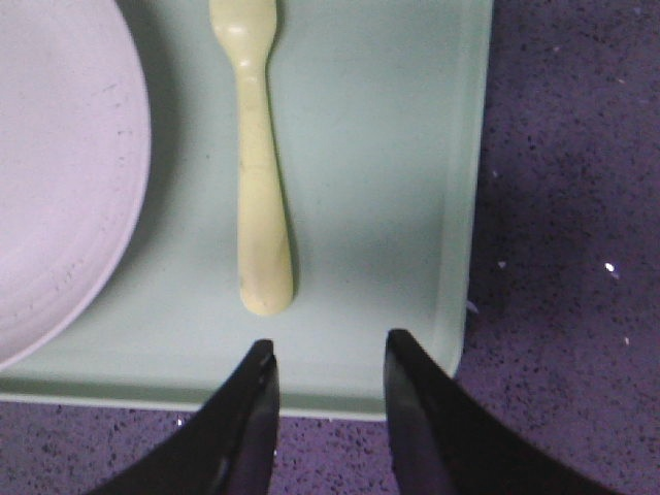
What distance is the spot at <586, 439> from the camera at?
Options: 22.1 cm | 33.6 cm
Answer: 22.1 cm
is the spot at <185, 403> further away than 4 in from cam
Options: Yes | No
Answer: Yes
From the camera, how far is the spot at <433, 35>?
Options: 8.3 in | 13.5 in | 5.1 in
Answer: 8.3 in
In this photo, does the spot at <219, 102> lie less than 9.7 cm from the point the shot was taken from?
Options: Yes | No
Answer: No
